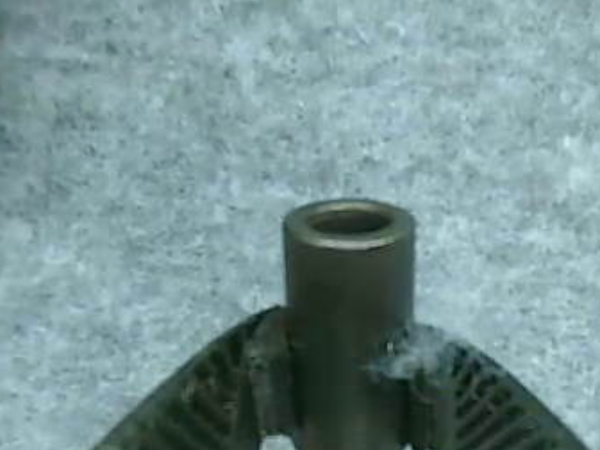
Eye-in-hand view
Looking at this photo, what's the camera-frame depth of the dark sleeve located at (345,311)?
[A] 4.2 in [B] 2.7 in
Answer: [A] 4.2 in
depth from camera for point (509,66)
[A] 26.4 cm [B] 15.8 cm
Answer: [B] 15.8 cm
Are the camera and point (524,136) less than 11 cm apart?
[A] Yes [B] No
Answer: [B] No
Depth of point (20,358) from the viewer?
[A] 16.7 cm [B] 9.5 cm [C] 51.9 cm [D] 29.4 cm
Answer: [A] 16.7 cm
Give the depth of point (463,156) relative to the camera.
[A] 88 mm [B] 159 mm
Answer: [B] 159 mm
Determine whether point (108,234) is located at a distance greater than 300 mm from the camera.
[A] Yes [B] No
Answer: [B] No
